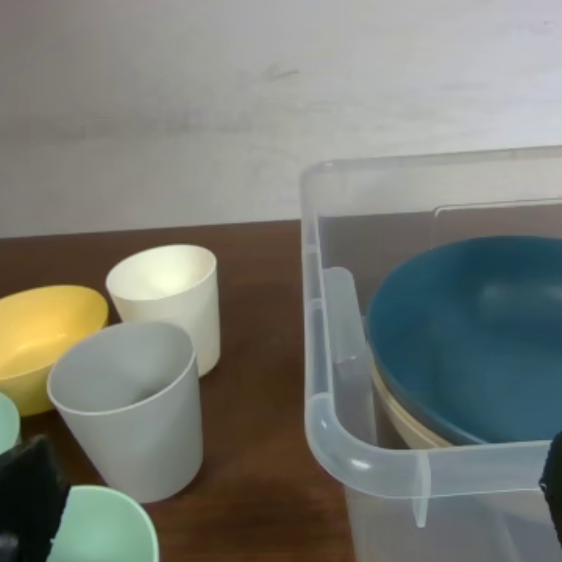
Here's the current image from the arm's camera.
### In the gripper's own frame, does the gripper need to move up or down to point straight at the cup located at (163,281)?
down

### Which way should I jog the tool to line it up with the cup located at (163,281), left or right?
left

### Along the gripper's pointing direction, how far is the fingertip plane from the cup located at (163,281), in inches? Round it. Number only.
11

